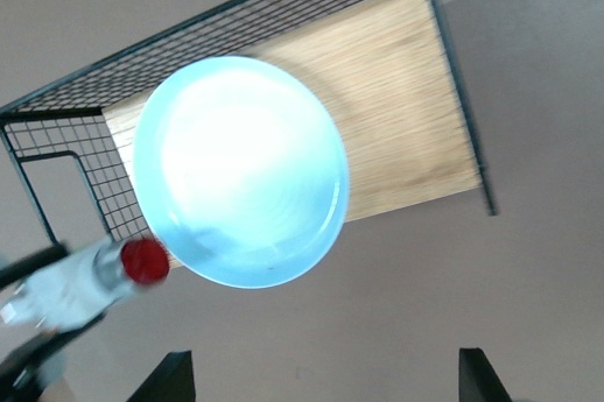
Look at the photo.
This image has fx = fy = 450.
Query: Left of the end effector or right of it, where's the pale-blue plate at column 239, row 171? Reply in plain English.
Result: From the hand's current position, the pale-blue plate at column 239, row 171 is to the left.
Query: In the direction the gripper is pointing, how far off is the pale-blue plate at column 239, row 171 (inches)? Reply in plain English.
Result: The pale-blue plate at column 239, row 171 lies ahead of the gripper tips, along the gripper axis, by 8.4 in.
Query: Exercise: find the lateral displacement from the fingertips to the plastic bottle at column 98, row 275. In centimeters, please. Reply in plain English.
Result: To be in line with the plastic bottle at column 98, row 275, the fingertips should slide 16.7 cm left.
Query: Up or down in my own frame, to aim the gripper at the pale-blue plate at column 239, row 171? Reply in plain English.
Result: In the end effector's frame, the vertical direction toward the pale-blue plate at column 239, row 171 is up.
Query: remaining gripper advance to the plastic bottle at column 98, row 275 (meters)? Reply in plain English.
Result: The along-axis distance from the fingertips to the plastic bottle at column 98, row 275 works out to 0.149 m.
